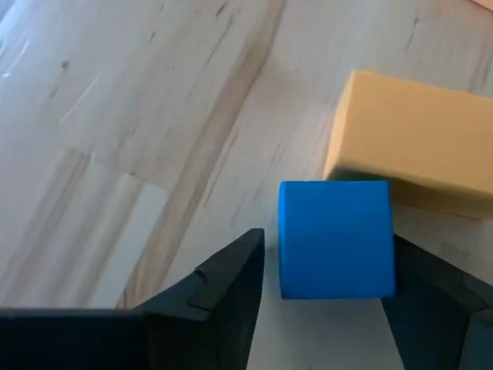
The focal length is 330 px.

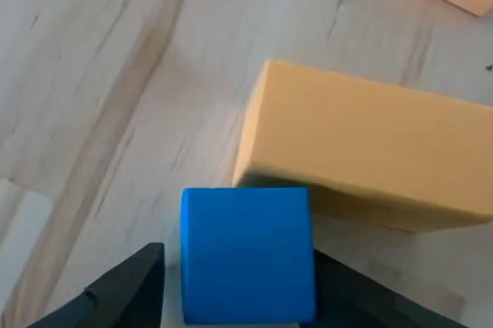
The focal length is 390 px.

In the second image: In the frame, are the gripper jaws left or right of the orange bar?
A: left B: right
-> A
